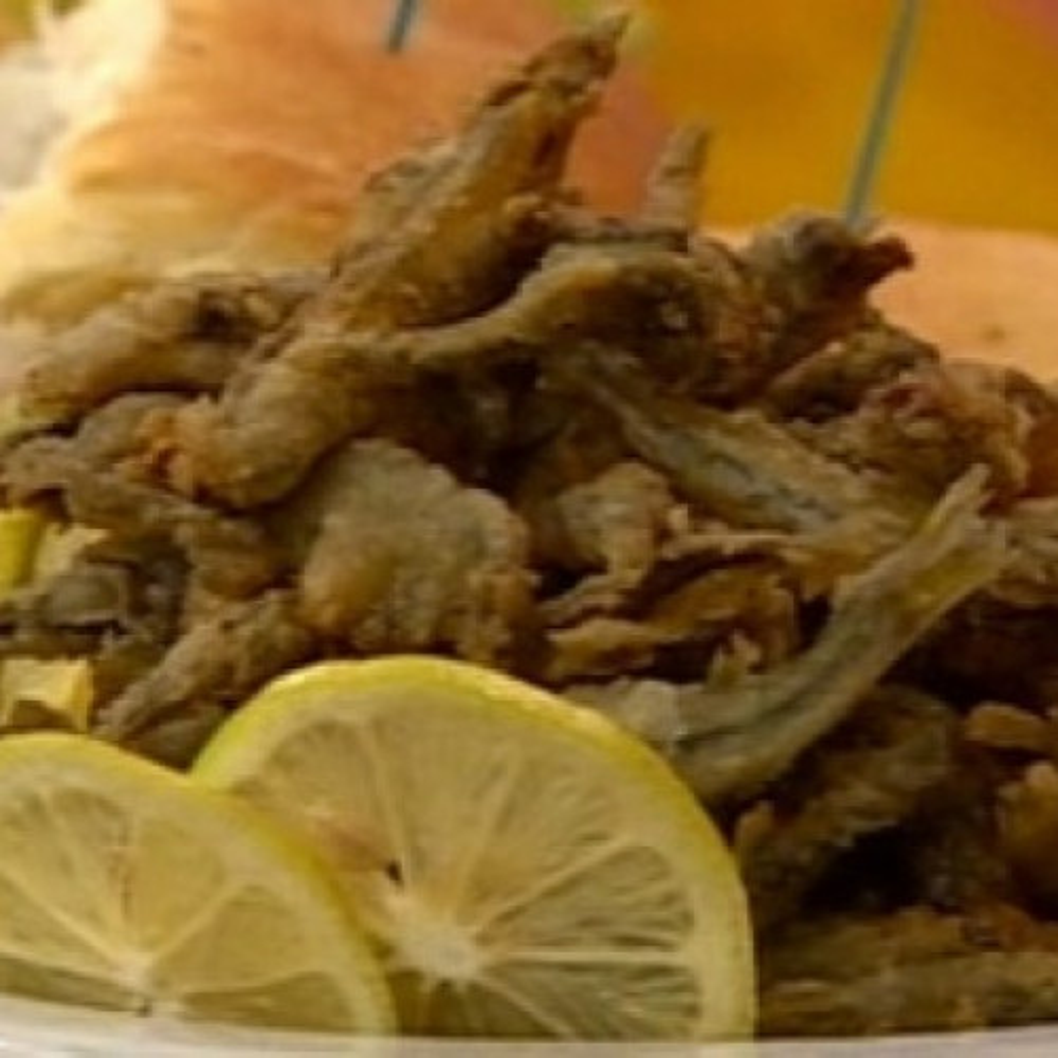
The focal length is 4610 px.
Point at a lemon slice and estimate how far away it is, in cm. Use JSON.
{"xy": [500, 849], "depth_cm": 42.4}
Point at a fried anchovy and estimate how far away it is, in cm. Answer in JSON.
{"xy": [407, 274], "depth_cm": 47.1}
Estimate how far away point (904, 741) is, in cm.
44.0
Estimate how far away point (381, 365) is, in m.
0.460
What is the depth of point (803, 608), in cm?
44.3
